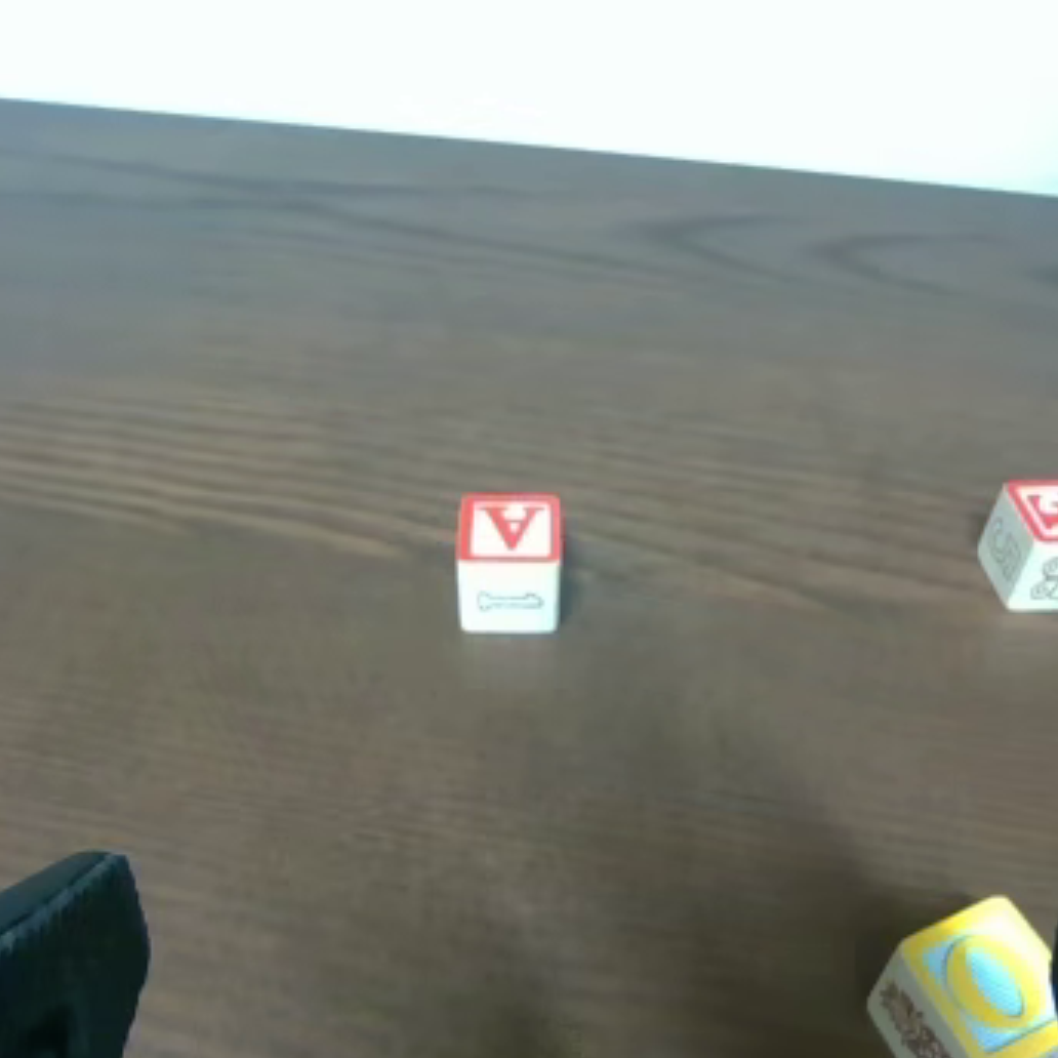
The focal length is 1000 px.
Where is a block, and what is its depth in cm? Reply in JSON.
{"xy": [1053, 539], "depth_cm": 30.8}
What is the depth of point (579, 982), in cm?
23.1
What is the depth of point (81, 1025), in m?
0.09
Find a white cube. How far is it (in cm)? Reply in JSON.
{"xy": [512, 521], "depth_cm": 29.9}
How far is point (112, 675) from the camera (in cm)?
28.8
